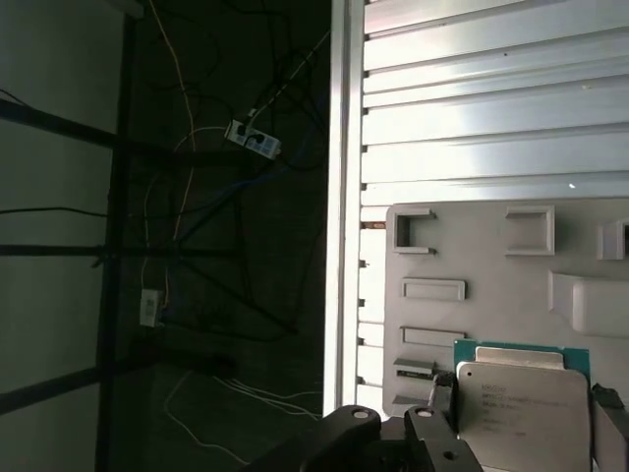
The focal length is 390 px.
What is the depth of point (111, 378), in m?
1.57
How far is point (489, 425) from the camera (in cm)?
13.4
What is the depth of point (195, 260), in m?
1.43
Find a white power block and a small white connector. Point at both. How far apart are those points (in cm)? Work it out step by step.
White power block: at (151, 297), depth: about 151.2 cm
Small white connector: at (254, 140), depth: about 132.5 cm
Difference in the image plane: about 70.5 cm
Depth difference = 151.2 - 132.5 = 18.7 cm
Distance = sqrt(difference in the image plane^2 + depth difference^2) = sqrt(70.5^2 + 18.7^2) = 72.9 cm
